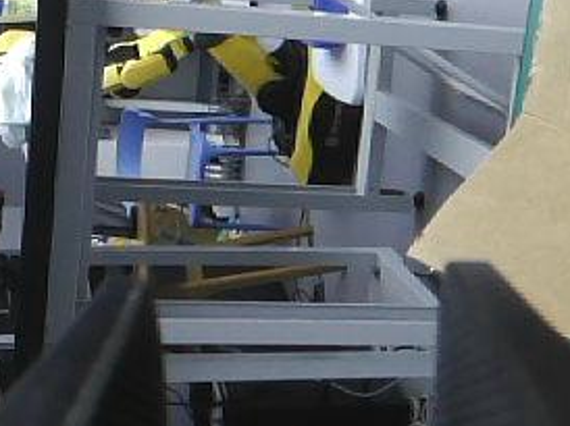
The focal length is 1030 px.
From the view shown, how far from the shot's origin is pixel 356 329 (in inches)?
92.59

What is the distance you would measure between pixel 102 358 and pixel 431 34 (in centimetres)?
195.6

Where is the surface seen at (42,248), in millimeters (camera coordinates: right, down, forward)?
(-411, 58, 1773)

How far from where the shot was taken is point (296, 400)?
8.290ft

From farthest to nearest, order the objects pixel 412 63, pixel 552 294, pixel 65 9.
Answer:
pixel 412 63
pixel 65 9
pixel 552 294

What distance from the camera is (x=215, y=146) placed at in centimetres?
492.6

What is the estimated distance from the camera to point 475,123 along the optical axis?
2.54m

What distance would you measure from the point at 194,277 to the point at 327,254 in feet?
1.57

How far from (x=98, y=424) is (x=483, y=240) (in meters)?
0.35

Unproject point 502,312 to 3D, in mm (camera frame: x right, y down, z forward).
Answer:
(21, 10, 103)

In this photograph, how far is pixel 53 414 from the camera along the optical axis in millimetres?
89

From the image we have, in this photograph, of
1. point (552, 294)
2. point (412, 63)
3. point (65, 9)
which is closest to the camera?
point (552, 294)

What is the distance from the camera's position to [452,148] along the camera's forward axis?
2.55 meters

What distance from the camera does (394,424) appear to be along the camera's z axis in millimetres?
2590

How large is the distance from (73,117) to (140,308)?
1671 millimetres

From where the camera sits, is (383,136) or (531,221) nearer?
(531,221)

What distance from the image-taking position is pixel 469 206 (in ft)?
1.45

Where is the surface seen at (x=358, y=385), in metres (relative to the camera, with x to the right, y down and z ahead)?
(0.181, 0.418, 2.608)

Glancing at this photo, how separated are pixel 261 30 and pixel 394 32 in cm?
28.7

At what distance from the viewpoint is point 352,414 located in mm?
2548

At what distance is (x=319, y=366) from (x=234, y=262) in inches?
38.40

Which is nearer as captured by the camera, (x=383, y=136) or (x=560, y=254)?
(x=560, y=254)
